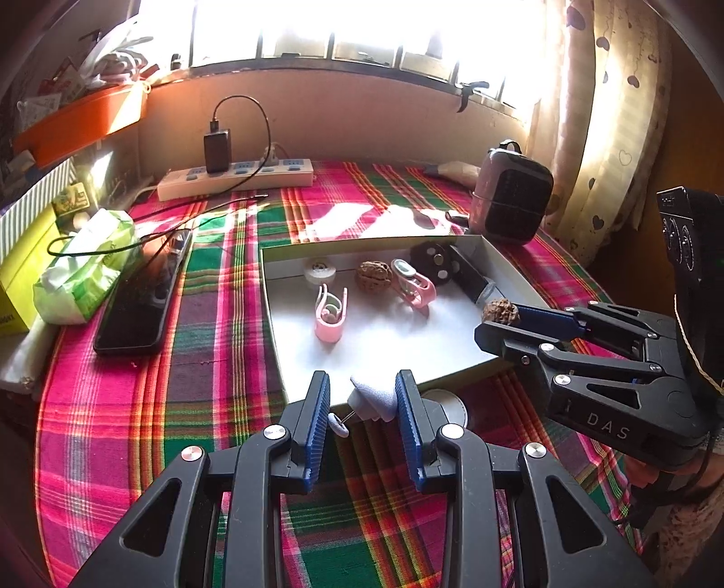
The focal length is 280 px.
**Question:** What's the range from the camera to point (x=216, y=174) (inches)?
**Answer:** The depth is 13.9in.

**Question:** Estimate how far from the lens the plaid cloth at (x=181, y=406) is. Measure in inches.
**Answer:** Approximately 5.9in.

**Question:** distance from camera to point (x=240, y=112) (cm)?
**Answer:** Approximately 40.4cm.

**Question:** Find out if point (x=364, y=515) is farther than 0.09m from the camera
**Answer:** Yes.

